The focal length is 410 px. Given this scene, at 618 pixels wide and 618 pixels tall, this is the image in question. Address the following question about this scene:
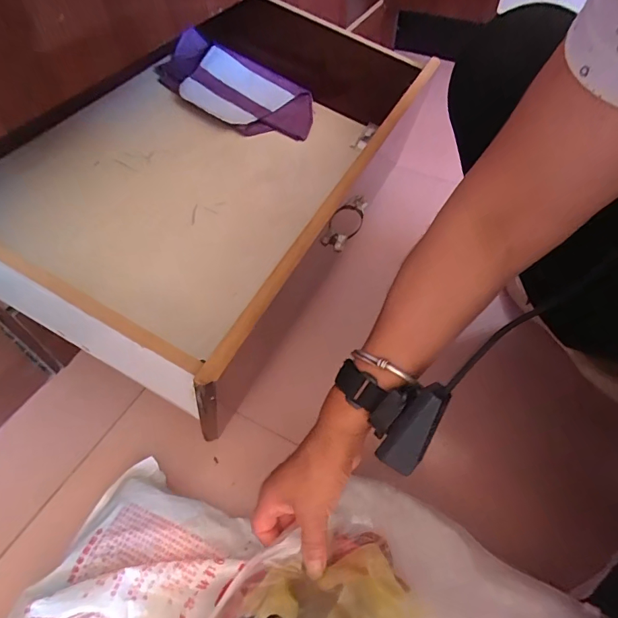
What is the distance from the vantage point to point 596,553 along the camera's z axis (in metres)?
0.476

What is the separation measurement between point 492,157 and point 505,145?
12 mm

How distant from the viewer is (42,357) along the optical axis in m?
0.539

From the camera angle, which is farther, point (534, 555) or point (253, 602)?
point (534, 555)

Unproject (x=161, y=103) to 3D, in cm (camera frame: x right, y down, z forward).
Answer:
(-22.6, -31.6, 63.4)

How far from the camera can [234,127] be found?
2.108 feet

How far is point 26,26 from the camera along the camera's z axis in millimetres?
624

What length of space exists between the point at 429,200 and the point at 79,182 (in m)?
0.593

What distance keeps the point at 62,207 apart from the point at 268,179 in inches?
10.85

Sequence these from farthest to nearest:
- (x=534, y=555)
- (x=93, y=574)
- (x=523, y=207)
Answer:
(x=534, y=555), (x=93, y=574), (x=523, y=207)

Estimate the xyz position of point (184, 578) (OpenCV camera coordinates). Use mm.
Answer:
(-109, 237, 363)

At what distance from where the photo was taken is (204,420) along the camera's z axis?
17.16 inches

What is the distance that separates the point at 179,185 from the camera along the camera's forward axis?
574 mm

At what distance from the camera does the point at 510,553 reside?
507 mm

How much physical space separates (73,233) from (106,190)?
8.6 centimetres

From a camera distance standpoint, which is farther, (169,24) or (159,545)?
(169,24)

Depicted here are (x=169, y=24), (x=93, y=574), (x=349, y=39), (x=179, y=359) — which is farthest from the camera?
(x=169, y=24)

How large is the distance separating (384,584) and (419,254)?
26.5 cm

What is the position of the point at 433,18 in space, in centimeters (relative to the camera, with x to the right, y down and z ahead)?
(31.1, -72.7, 103.4)

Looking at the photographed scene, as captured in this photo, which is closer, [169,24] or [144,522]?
[144,522]

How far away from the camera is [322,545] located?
13.55 inches

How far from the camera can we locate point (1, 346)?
0.483m

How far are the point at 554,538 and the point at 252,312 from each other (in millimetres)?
470
